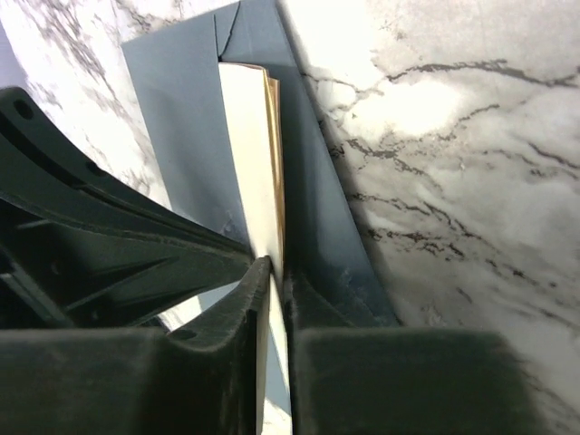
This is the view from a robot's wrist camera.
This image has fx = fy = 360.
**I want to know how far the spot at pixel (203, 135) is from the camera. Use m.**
0.164

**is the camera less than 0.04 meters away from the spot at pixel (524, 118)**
No.

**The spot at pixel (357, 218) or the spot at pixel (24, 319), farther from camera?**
spot at pixel (24, 319)

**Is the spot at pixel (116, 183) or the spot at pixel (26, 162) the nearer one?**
spot at pixel (26, 162)

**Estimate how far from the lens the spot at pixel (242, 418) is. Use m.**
0.071

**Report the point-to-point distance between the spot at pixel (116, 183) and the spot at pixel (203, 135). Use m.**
0.044

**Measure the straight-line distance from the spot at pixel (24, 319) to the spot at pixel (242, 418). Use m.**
0.126

